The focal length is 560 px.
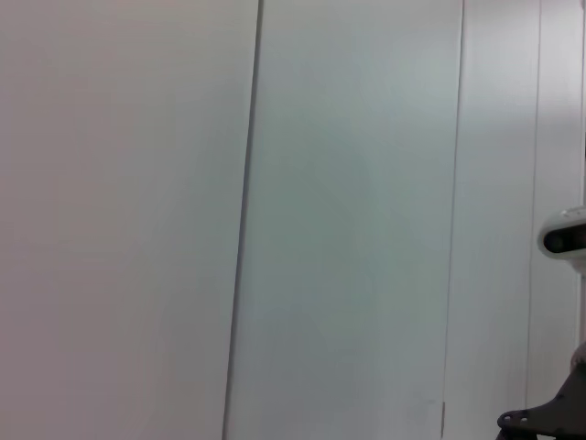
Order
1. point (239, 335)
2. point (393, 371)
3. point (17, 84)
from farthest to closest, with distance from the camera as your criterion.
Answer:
point (393, 371) > point (239, 335) > point (17, 84)

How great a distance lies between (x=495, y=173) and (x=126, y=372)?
534 mm

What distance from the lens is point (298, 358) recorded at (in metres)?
0.443

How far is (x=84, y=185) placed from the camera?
0.307m

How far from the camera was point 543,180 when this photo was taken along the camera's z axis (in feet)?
2.632

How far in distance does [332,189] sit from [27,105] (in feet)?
0.826

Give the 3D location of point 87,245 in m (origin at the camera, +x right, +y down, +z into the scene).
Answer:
(-0.109, 0.013, 0.308)

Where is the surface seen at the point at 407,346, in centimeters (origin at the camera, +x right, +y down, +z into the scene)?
(12.3, 12.7, 57.1)

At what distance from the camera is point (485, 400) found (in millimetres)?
713

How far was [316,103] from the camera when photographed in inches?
17.66

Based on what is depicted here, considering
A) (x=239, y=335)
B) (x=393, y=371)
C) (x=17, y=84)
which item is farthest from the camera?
(x=393, y=371)

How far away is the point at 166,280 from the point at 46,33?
15.2 cm

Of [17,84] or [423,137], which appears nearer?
[17,84]

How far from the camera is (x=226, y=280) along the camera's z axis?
1.245 ft

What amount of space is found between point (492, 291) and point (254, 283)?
1.374 ft

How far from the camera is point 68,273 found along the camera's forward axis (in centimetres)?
30.0

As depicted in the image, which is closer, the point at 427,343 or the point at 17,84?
the point at 17,84

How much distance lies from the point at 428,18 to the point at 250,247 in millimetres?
326

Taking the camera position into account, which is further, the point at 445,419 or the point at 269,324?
the point at 445,419

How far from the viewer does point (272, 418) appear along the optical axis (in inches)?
16.65

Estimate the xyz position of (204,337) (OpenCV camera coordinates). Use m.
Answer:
(-0.054, 0.076, 0.367)

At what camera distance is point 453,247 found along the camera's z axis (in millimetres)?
631

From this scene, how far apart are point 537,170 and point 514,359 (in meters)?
0.263
